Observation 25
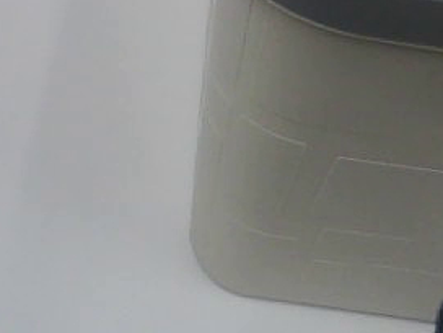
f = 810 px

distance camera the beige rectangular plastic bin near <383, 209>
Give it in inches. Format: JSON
{"answer_in": 12.6}

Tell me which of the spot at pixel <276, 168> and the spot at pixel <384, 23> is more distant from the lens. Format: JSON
{"answer": "spot at pixel <276, 168>"}

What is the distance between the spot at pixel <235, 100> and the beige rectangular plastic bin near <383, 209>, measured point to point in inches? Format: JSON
{"answer_in": 2.9}

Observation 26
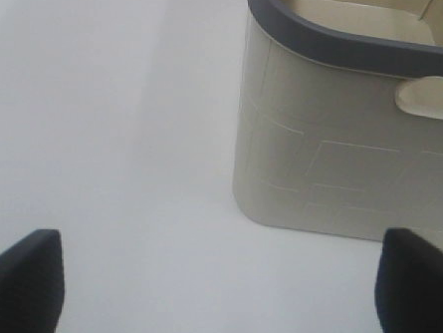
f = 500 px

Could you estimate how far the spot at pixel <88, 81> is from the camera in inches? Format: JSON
{"answer_in": 18.2}

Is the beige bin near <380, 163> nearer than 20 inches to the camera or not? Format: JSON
{"answer": true}

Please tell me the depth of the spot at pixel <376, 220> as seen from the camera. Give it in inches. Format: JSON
{"answer_in": 14.4}

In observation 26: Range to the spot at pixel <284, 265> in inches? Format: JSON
{"answer_in": 15.0}

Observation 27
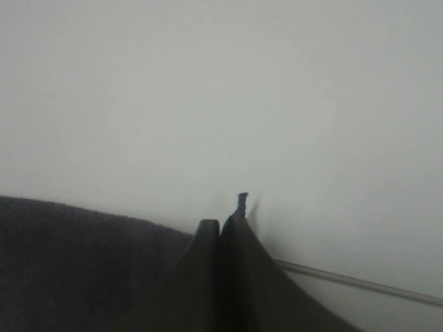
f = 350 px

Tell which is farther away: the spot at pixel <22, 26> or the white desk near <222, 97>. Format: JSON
{"answer": "spot at pixel <22, 26>"}

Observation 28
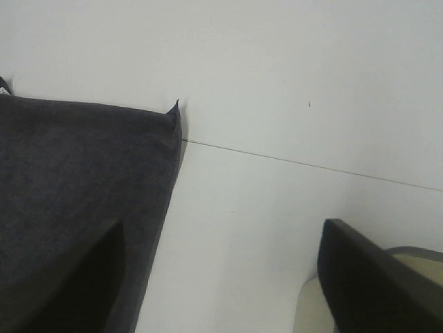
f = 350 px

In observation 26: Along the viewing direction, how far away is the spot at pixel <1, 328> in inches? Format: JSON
{"answer_in": 3.5}

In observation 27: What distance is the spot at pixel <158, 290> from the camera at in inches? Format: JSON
{"answer_in": 2.9}

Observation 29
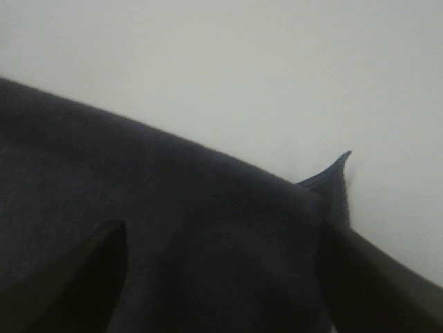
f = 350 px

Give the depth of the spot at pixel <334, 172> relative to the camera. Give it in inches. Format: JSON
{"answer_in": 6.5}

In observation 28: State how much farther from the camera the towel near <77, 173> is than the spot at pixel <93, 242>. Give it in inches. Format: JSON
{"answer_in": 14.3}

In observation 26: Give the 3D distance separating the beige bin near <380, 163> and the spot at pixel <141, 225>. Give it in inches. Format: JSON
{"answer_in": 7.3}

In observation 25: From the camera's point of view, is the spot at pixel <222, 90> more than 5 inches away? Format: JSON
{"answer": true}

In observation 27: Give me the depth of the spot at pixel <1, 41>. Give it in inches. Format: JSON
{"answer_in": 10.1}

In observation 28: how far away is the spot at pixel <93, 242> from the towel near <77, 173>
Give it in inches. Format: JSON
{"answer_in": 15.5}

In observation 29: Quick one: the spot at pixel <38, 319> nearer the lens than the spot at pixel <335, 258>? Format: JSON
{"answer": true}

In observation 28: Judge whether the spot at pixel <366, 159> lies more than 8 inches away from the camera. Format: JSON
{"answer": true}

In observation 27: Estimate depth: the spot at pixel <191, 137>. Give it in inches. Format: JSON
{"answer_in": 6.6}

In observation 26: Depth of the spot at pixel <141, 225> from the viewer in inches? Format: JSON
{"answer_in": 15.3}

